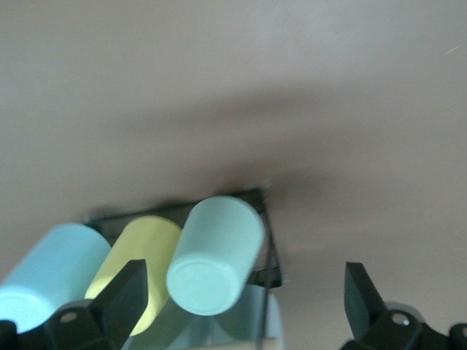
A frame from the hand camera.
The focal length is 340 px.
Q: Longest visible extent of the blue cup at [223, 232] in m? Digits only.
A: 0.099
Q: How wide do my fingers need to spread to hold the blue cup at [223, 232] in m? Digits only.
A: 0.062
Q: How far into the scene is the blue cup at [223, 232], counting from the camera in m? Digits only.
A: 0.271
